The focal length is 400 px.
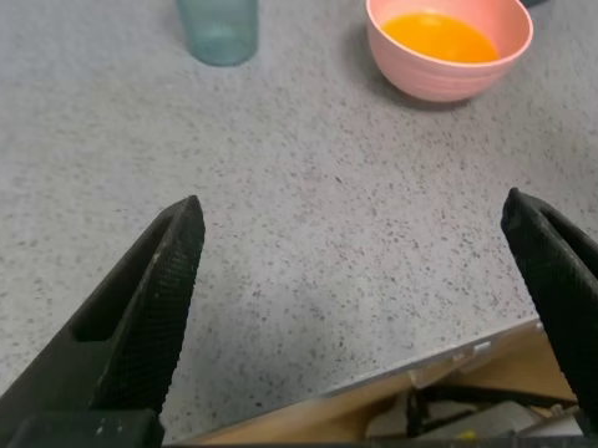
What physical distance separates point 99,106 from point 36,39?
129 millimetres

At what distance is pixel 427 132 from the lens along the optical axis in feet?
1.202

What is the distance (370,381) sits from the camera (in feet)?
0.852

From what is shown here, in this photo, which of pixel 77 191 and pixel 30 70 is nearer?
pixel 77 191

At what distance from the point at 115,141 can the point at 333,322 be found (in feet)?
0.802

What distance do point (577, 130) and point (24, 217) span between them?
0.489 metres

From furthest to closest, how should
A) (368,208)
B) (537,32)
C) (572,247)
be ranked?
(537,32)
(368,208)
(572,247)

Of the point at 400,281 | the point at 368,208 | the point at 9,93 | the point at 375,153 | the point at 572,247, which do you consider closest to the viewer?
the point at 572,247

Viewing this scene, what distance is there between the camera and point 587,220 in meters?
0.319

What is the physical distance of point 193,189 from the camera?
332 mm

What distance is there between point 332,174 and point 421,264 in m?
0.106

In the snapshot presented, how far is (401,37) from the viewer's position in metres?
0.391

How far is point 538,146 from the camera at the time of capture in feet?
1.180

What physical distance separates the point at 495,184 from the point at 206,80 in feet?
0.943

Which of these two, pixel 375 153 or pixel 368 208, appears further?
pixel 375 153

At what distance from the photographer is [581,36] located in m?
0.444

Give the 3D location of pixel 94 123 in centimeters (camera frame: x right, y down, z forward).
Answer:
(-18.2, -9.0, 36.8)

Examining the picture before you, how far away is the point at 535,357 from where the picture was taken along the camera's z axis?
0.274m

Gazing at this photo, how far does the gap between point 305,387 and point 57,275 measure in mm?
191

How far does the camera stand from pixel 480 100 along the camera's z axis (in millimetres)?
389

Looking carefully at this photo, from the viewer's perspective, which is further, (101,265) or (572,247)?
(101,265)

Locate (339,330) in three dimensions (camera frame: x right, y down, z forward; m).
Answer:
(0.028, 0.073, 0.275)

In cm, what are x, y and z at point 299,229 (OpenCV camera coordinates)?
(0.1, 0.4, 31.4)
